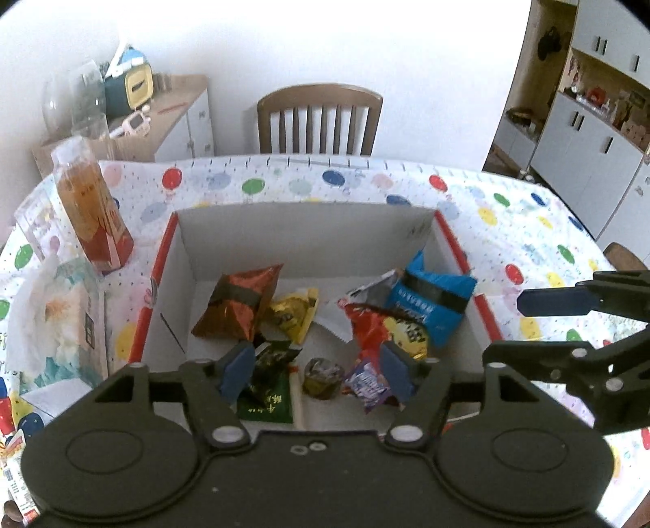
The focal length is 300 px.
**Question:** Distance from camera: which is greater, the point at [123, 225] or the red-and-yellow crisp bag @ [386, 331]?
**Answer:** point at [123, 225]

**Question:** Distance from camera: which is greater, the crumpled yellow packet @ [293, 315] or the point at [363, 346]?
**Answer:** crumpled yellow packet @ [293, 315]

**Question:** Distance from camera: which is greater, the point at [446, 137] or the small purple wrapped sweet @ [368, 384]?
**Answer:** point at [446, 137]

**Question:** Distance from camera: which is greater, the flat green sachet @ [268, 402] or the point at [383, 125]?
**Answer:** point at [383, 125]

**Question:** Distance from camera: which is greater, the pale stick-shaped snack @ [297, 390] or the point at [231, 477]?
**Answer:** pale stick-shaped snack @ [297, 390]

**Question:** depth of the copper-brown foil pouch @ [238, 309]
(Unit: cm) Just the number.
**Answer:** 25.1

